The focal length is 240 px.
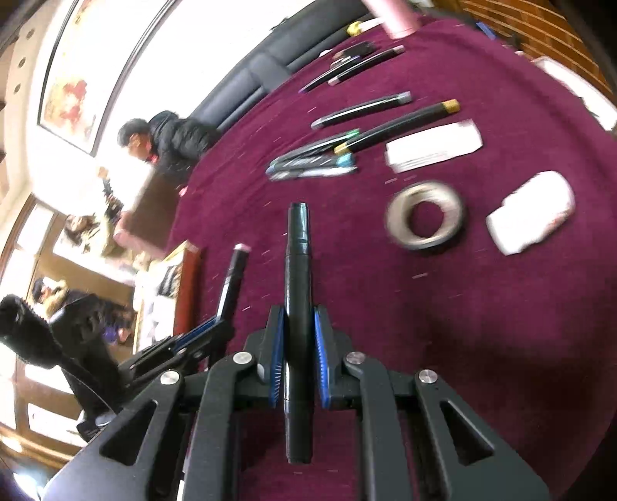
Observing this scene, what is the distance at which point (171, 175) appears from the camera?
3.445 feet

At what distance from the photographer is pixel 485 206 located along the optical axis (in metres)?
0.13

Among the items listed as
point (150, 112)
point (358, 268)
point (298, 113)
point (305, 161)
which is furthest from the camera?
point (150, 112)

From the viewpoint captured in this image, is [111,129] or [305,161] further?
[111,129]

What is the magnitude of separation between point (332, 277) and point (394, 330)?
0.08 metres

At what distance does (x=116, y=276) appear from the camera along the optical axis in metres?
2.44

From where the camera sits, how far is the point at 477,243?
13.2cm

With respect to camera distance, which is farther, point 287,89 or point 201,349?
point 287,89

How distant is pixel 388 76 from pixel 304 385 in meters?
0.39

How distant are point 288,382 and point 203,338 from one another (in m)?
0.11

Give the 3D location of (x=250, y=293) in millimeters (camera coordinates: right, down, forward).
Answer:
(-57, 48, 283)

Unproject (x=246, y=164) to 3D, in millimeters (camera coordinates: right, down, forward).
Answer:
(-101, -180, 447)

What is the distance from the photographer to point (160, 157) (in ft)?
3.10

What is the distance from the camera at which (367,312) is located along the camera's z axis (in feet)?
0.57

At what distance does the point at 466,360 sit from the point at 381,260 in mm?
103

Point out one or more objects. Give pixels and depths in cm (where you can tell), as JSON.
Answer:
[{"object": "person", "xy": [170, 139], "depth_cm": 87.8}, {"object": "white carton", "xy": [432, 147], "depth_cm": 17.1}, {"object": "black pen", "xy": [297, 278], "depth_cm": 12.0}, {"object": "tape roll", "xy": [424, 216], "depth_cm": 16.9}, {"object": "white bottle", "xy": [532, 218]}]

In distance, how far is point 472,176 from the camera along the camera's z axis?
14.7 centimetres

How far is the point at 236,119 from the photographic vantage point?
4.354 ft
